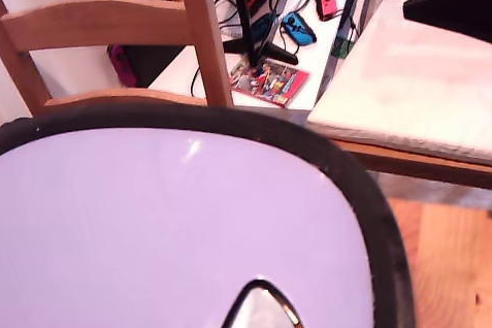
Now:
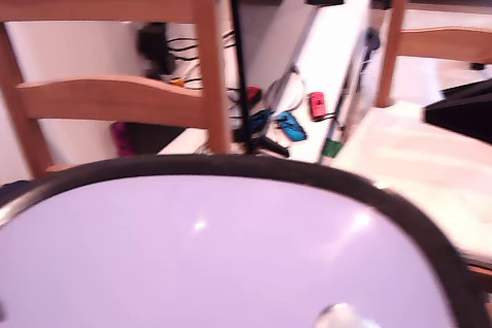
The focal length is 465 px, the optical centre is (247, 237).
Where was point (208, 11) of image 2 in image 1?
out of view
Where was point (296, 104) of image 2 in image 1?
[303, 3]
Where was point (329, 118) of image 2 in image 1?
[339, 15]
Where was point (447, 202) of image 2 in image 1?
[463, 100]
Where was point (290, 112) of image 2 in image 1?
[297, 13]
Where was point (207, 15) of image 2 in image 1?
out of view
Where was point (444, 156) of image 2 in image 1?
[462, 48]
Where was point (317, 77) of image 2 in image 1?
out of view
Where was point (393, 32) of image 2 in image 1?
out of view
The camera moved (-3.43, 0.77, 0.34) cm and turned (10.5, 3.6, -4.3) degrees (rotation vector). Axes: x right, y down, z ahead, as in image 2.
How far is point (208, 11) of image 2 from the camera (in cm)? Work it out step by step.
In image 1: out of view, so can't triangulate
Depth by eye ~ 51.5 cm
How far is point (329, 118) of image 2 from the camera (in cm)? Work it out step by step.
In image 1: (339, 15)
Lens distortion: small
With the camera's turn undone = (339, 15) rotated by (-10.5, -3.6, 4.3) degrees = (316, 120)
Disparity in x = 316 - 329 = -13 px
Pixels from centre = 316 - 247 = 69 px
Depth = (focal length * move right - pixels from centre * move ahead) / disparity = (465 * (-3.43) - 69 * 0.34) / (-13) = (-1594.95 - 23.46) / (-13) = -1618.41 / (-13) = 124.5 cm
